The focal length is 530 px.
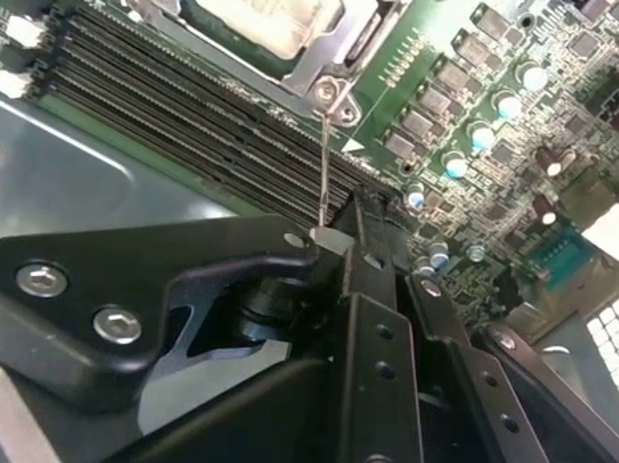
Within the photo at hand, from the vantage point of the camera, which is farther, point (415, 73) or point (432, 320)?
point (415, 73)

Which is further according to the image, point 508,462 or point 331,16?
point 331,16

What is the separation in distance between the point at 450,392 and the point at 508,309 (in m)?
0.140

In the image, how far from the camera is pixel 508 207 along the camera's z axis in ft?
0.704

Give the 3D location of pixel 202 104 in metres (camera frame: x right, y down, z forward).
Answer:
(-0.040, -0.047, 0.200)

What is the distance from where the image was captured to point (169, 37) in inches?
7.35

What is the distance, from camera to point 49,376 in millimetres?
67

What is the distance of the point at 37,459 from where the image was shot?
64mm

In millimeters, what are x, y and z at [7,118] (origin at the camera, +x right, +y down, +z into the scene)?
(-112, -42, 200)

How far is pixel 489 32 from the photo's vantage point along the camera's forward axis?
0.570 ft

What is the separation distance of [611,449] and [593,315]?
12.3 cm

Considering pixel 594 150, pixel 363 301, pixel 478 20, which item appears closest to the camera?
pixel 363 301

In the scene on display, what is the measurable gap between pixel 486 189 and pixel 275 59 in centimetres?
9.7

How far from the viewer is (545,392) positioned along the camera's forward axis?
0.100 metres

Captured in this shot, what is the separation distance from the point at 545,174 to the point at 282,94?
0.107 m

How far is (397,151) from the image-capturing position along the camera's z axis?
0.198 meters

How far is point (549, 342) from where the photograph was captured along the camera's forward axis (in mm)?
209

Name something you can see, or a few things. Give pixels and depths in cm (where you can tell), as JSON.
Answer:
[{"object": "thin silver wire locking lever", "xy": [324, 162]}, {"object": "cpu cover", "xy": [310, 63], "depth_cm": 18.3}]
